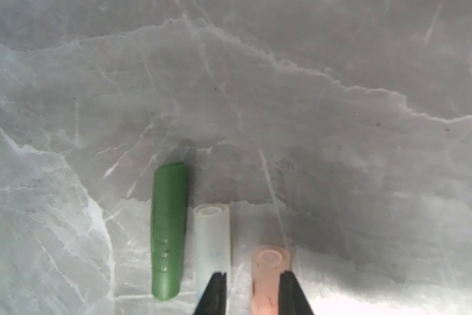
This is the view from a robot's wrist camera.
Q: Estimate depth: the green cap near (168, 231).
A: around 121 mm
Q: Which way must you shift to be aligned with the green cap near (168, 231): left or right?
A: left
